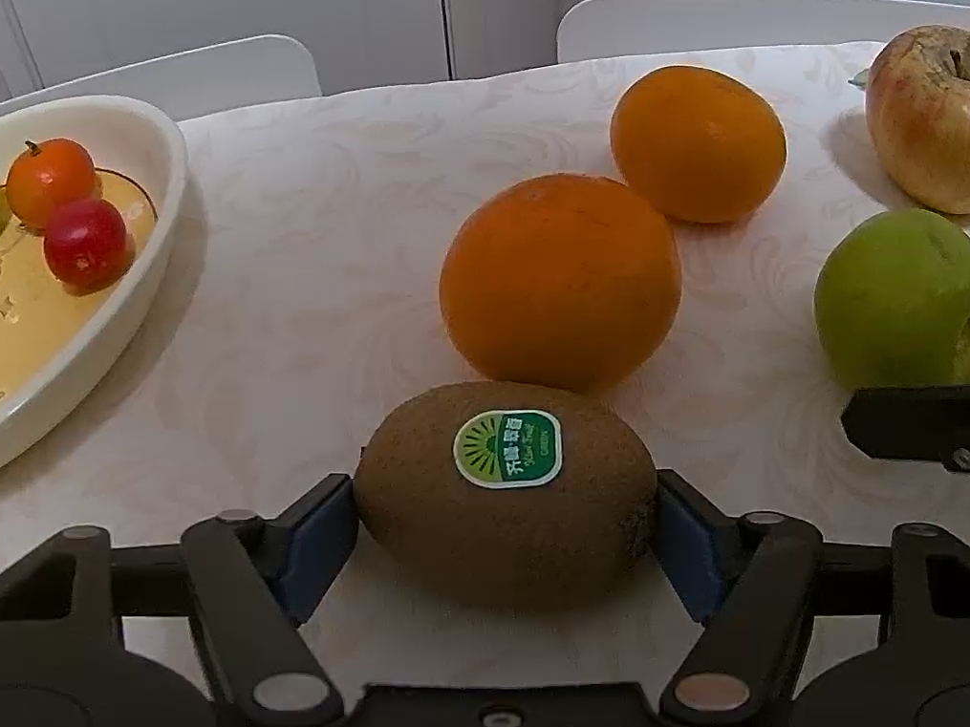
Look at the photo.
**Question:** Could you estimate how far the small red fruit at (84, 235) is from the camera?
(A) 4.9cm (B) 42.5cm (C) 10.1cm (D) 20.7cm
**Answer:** D

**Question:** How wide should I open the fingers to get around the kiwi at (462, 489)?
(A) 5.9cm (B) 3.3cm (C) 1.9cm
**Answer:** A

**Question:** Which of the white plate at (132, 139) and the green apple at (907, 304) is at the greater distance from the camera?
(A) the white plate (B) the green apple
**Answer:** A

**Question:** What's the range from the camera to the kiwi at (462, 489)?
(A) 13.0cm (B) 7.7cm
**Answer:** A

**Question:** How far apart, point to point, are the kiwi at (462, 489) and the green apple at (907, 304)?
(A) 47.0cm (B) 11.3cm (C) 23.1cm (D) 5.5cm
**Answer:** B

